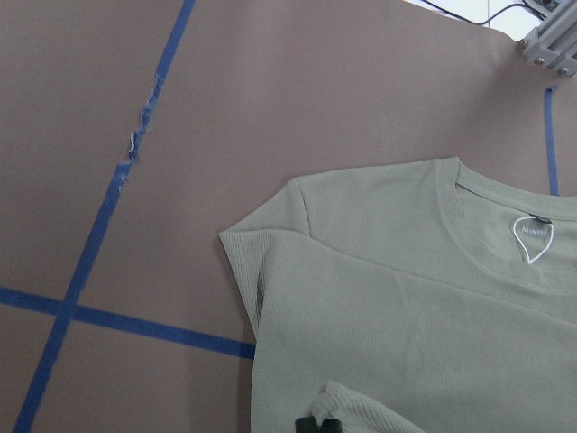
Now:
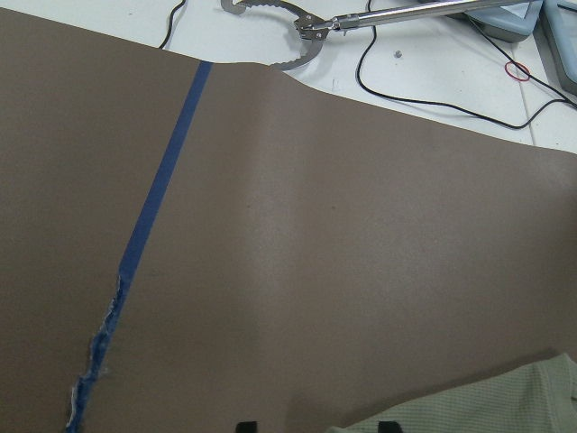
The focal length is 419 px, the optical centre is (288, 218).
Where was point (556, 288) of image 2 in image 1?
[462, 119]
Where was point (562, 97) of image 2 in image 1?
[521, 2]
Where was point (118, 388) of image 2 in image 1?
[159, 138]
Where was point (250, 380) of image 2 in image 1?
[242, 145]
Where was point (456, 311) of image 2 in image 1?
[386, 124]
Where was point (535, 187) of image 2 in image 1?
[463, 53]
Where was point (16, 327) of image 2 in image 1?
[92, 98]
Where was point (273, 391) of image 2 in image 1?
[257, 152]
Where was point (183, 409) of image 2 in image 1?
[199, 155]
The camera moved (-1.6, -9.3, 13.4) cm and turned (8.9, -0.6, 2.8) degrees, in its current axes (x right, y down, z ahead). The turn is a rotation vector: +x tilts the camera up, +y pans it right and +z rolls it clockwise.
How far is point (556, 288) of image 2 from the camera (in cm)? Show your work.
In image 1: (462, 119)
Lens distortion: small
Without the rotation = (462, 119) rotated by (-8.9, 0.6, -2.8) degrees = (459, 177)
Disparity in y = 177 - 288 = -111 px
Pixels from centre = 177 - 218 = -41 px
Depth = (focal length * move down - pixels from centre * move ahead) / disparity = (419 * (-9.3) - (-41) * 13.4) / (-111) = (-3896.7 - (-549.4)) / (-111) = -3347.3 / (-111) = 30.2 cm
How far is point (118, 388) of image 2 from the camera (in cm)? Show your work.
In image 1: (159, 138)
Lens distortion: small
Without the rotation = (159, 138) rotated by (-8.9, 0.6, -2.8) degrees = (164, 210)
Disparity in y = 210 - 388 = -178 px
Pixels from centre = 210 - 218 = -8 px
Depth = (focal length * move down - pixels from centre * move ahead) / disparity = (419 * (-9.3) - (-8) * 13.4) / (-178) = (-3896.7 - (-107.2)) / (-178) = -3789.5 / (-178) = 21.3 cm
